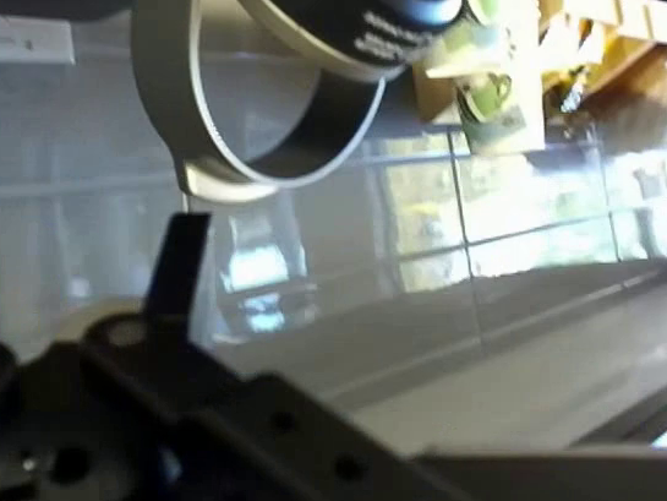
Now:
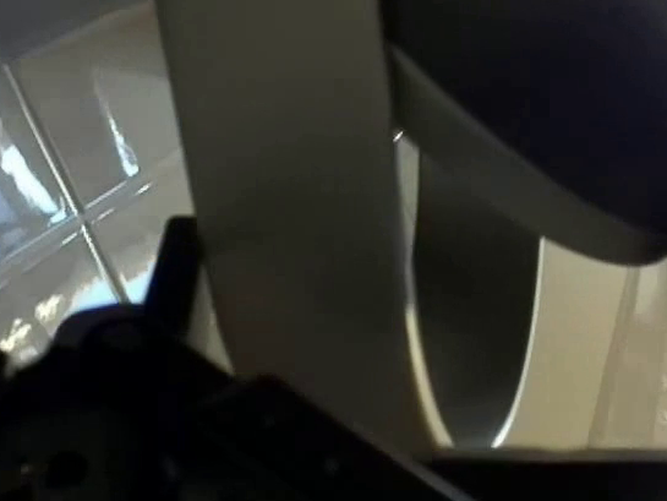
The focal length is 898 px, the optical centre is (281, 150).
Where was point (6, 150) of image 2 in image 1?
hidden
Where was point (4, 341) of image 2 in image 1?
[102, 231]
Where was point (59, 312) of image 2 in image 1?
[146, 233]
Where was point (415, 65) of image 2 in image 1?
out of view
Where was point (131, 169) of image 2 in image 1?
hidden
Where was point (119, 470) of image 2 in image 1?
on the gripper
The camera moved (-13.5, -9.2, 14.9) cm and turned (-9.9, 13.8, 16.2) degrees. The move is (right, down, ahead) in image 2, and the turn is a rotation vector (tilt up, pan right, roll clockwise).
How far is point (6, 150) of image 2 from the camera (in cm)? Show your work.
Match in image 1: hidden, so can't triangulate
Estimated depth ≈ 49.9 cm
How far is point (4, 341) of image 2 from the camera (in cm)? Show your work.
Match in image 1: (102, 231)
Lens distortion: small
Without the rotation = (102, 231) rotated by (9.9, -13.8, -16.2) degrees = (-124, 159)
Disparity in y = 159 - 341 = -182 px
Pixels from centre = 159 - 150 = 9 px
Depth = (focal length · move down - pixels from centre · move ahead) / disparity = (898 · (-9.2) - 9 · 14.9) / (-182) = (-8261.6 - 134.1) / (-182) = -8395.7 / (-182) = 46.1 cm
